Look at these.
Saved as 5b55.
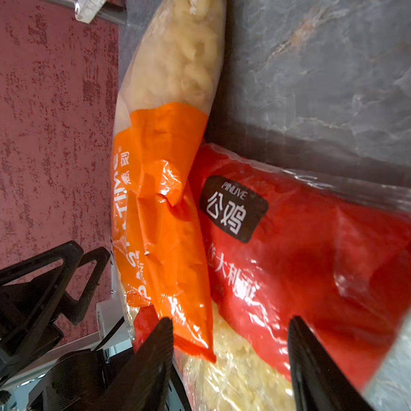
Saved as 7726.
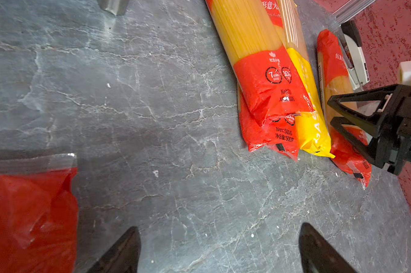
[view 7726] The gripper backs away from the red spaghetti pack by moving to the left.
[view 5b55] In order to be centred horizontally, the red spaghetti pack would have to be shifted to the left.
